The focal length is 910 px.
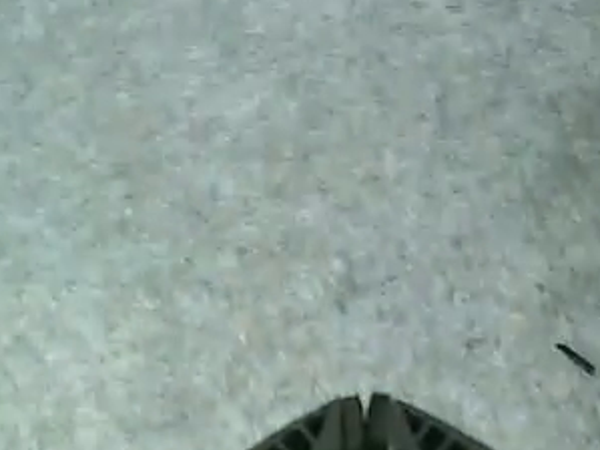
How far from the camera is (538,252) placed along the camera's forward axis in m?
0.262

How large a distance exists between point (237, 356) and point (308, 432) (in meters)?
0.159

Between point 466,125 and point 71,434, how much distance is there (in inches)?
5.99

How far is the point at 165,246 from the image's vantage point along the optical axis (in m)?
0.287

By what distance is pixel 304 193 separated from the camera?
10.96 inches

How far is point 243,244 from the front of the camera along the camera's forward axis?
0.282 metres

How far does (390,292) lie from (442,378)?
3.0 centimetres

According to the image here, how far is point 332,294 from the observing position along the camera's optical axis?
27.4cm

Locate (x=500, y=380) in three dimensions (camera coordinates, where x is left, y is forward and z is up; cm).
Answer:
(-5.9, 26.1, -4.6)

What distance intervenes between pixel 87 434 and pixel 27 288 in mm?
50

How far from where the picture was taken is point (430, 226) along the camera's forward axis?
0.269 m

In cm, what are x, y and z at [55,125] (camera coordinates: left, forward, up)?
(7.9, 31.2, 3.2)

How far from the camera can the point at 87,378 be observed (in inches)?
11.35

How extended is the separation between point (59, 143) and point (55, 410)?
0.085 meters

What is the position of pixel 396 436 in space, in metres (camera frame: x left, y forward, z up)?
(-0.013, 0.118, -0.028)

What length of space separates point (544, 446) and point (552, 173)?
8.0cm

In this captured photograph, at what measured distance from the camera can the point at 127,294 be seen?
289 mm

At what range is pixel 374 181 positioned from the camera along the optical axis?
0.273m
